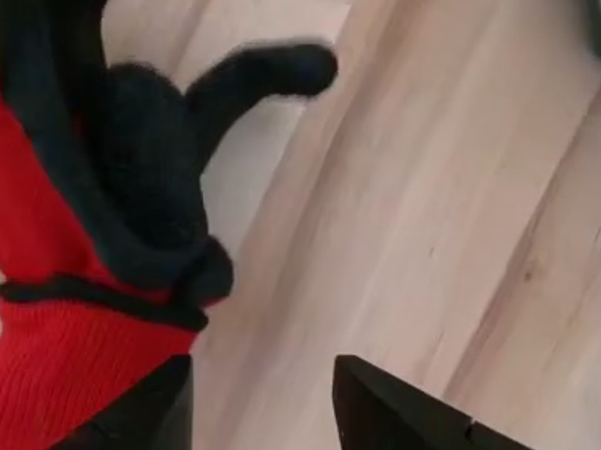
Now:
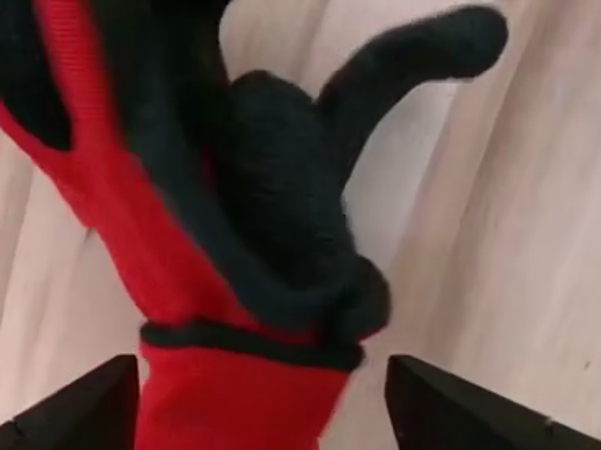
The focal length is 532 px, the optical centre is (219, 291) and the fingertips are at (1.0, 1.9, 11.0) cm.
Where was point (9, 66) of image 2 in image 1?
out of view
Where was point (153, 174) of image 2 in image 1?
[29, 131]
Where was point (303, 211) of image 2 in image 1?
[166, 185]
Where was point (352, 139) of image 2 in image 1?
[211, 134]
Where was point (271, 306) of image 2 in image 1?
[132, 264]
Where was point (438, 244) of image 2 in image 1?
[275, 249]
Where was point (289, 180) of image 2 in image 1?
[155, 157]
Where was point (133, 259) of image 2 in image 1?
out of view
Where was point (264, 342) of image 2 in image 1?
[122, 299]
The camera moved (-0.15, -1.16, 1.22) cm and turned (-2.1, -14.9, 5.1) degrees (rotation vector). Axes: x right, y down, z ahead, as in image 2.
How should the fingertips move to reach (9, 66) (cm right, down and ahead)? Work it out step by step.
Same point in image 1: out of view, so can't triangulate
Depth ≈ 10.0 cm
Right of the camera = (x − centre x) × depth ÷ focal length = (9 − 219) × 10.0 ÷ 532 = -3.9 cm
Down from the camera = (y − centre y) × depth ÷ focal length = (66 − 291) × 10.0 ÷ 532 = -4.2 cm
Offset = (right, down, depth) − fingertips = (-3.9, -4.2, 10.0) − (1.0, 1.9, 11.0) = (-4.9, -6.1, -1.0) cm
Would closing now pinch that exact spot? no
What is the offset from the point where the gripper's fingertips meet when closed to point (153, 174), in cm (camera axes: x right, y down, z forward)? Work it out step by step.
Same point in image 1: (29, 131)
Lens distortion: small
Corrected for the turn = (29, 131) rotated by (2.1, 14.9, -5.1) degrees = (160, 130)
Disparity in y = 130 − 174 = -44 px
Pixels from centre = 130 − 291 = -161 px
Depth = (focal length × move down − pixels from centre × move ahead) ÷ disparity = (532 × (-1.16) − (-161) × 1.22) ÷ (-44) = (-617.12 − (-196.42)) ÷ (-44) = -420.7 ÷ (-44) = 9.6 cm
Right of the camera = (x − centre x) × depth ÷ focal length = (153 − 219) × 9.6 ÷ 532 = -1.2 cm
Down from the camera = (y − centre y) × depth ÷ focal length = (174 − 291) × 9.6 ÷ 532 = -2.1 cm
Offset = (right, down, depth) − fingertips = (-1.2, -2.1, 9.6) − (1.0, 1.9, 11.0) = (-2.2, -4.0, -1.4) cm
Would closing now pinch that exact spot? no
